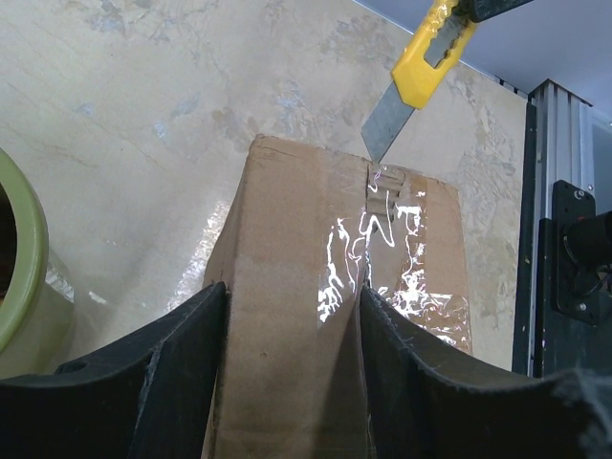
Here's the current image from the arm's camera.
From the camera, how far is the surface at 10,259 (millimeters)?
It's 228 millimeters away.

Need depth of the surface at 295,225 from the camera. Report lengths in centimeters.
It's about 14.5 centimeters away.

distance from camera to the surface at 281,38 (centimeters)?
About 46.6 centimeters from the camera.

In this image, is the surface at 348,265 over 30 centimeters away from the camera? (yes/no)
No.

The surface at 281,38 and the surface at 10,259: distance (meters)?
About 0.383 meters, straight-line.

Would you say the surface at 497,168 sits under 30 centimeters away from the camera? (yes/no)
No.

